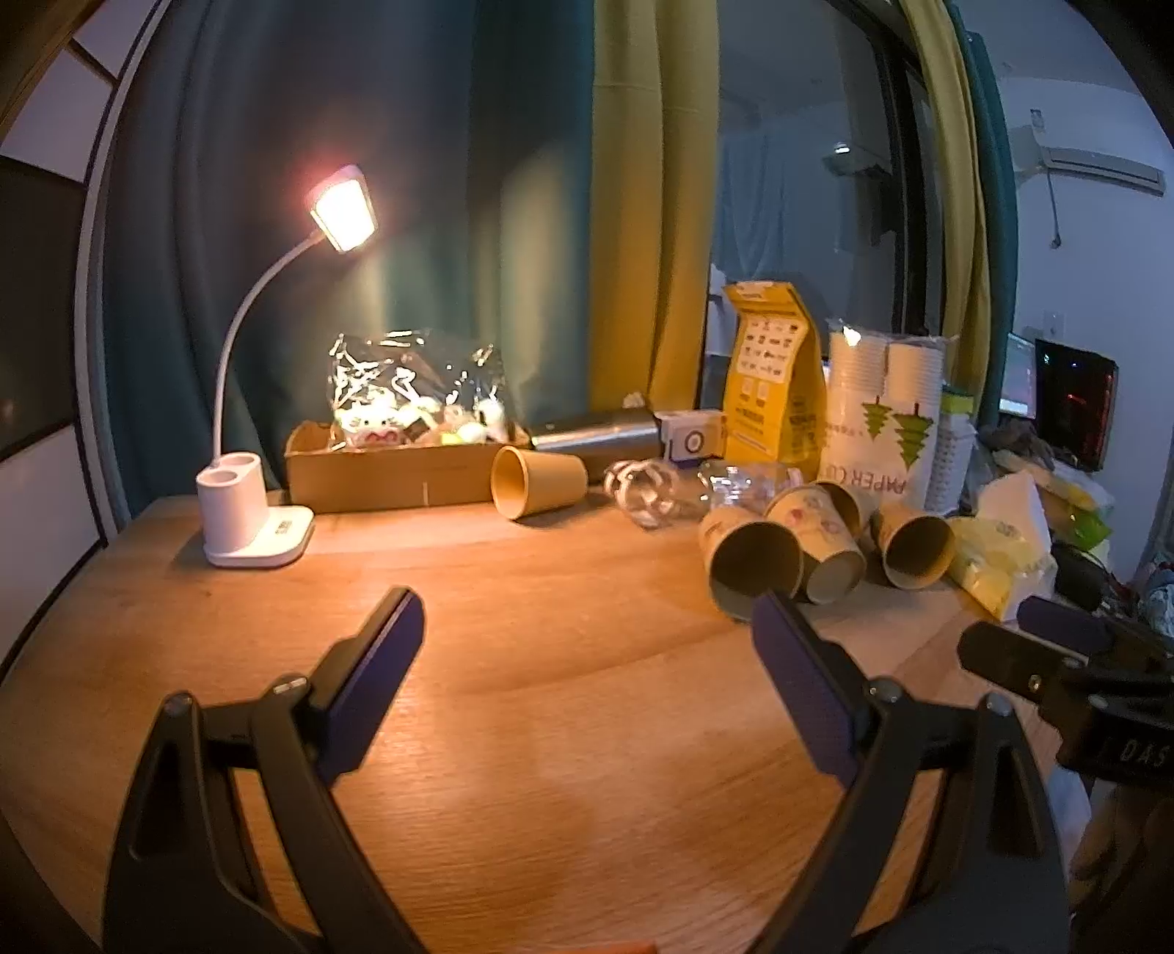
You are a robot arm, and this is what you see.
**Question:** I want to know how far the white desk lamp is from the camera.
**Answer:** 29.7 centimetres

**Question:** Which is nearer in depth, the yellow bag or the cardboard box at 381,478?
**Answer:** the cardboard box

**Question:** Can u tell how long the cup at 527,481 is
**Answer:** 9.7 centimetres

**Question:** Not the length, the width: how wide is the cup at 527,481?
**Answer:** 5.8 centimetres

